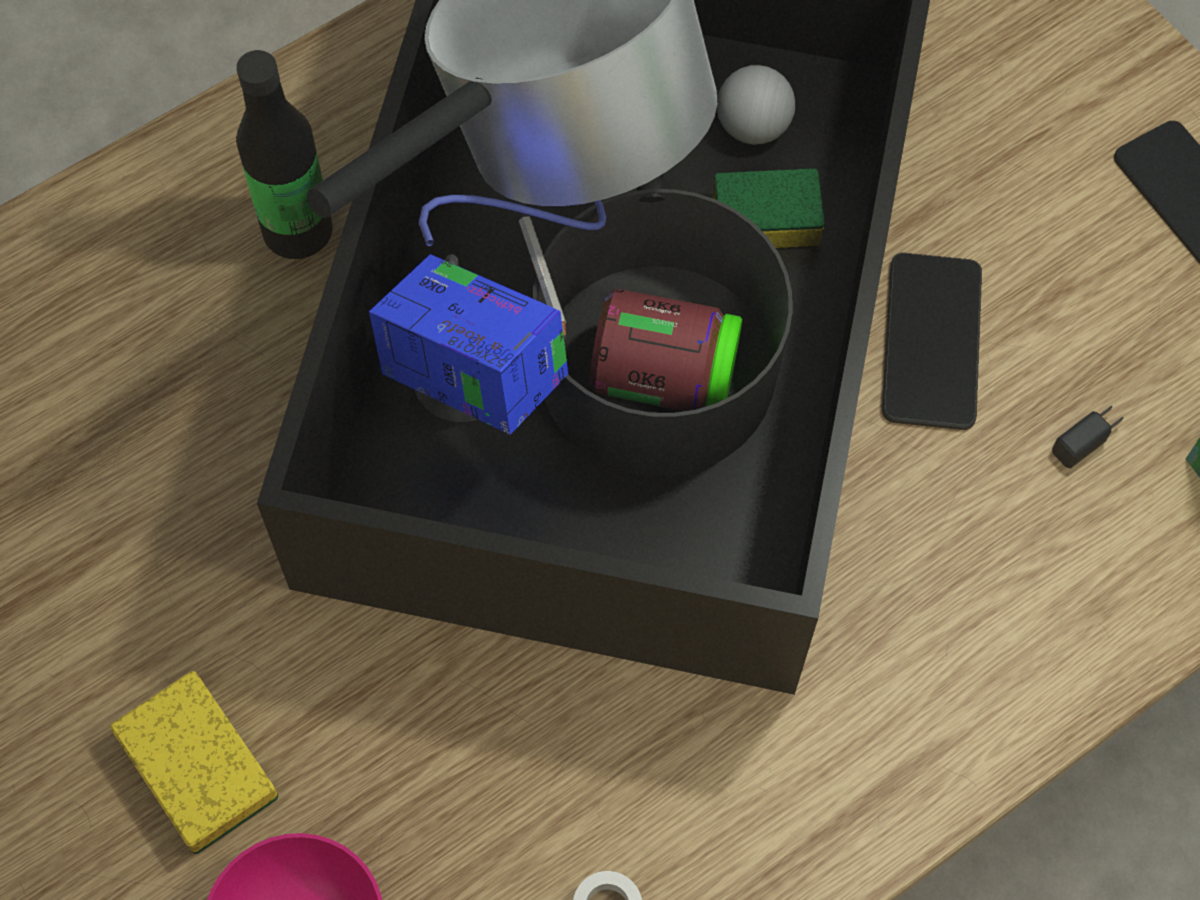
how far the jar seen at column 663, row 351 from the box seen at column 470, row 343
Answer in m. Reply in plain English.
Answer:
Straight-line distance, the jar seen at column 663, row 351 to the box seen at column 470, row 343: 0.18 meters.
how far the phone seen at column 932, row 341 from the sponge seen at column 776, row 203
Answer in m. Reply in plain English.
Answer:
Straight-line distance, the phone seen at column 932, row 341 to the sponge seen at column 776, row 203: 0.17 meters.
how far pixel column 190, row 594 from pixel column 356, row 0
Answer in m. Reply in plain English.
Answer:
Straight-line distance, pixel column 190, row 594 to pixel column 356, row 0: 1.22 meters.
